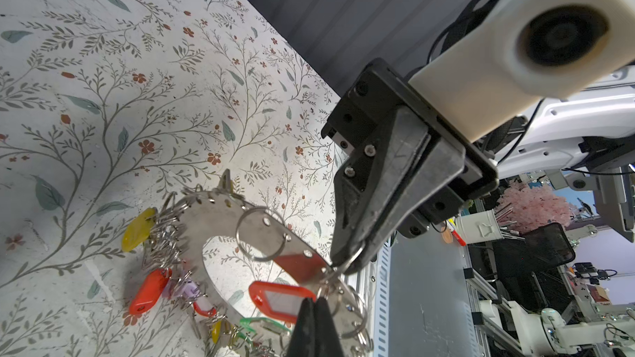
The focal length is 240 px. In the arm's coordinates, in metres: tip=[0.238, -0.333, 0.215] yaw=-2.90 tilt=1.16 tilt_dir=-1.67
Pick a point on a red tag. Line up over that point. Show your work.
Red tag: pixel (155, 281)
Where the gripper would land: (182, 330)
Offset right in the picture ≈ -0.038 m
Offset up in the picture ≈ 0.033 m
Picture right, in the arm's axes = (cos(yaw), sin(yaw)) = (cos(-2.90), sin(-2.90)) = (-0.971, -0.239)
Picture up, in the arm's axes = (-sin(yaw), cos(yaw)) = (0.239, -0.971)
Move = offset right * picture right + offset up * picture up = -0.038 * (-0.971, -0.239) + 0.033 * (0.239, -0.971) = (0.045, -0.023) m
Target = tip + move = (0.238, -0.333) + (0.045, -0.023) = (0.283, -0.356) m
Distance to move = sqrt(0.045^2 + (-0.023)^2) = 0.051 m
Lined up to begin with (within 0.02 m)? 0.051 >= 0.02, so no
